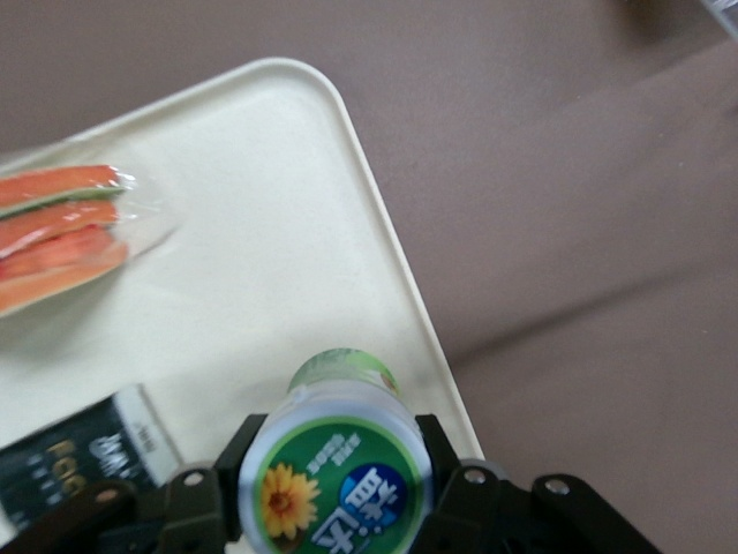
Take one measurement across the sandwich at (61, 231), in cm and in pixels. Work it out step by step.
Real size ≈ 5.5 cm
Opposite edges: (59, 168), (64, 290)
Apparent size = √((64 − 59)² + (290 − 168)²) = 122 px
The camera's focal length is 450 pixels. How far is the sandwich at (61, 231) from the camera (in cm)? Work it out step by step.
Depth = focal length × real size / apparent size = 450 × 5.5 / 122 = 20.3 cm
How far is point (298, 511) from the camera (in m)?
0.12
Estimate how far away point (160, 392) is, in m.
0.23
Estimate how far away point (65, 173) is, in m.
0.20
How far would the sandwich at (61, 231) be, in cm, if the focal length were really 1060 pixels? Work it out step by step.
Depth = focal length × real size / apparent size = 1060 × 5.5 / 122 = 47.8 cm
